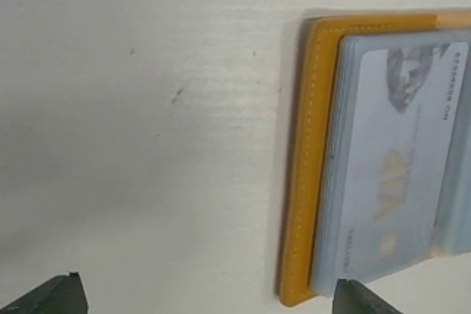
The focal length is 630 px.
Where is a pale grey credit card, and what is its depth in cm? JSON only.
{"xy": [400, 69], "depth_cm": 21.0}
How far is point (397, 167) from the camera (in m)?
0.23
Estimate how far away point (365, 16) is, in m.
0.20
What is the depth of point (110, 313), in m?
0.20
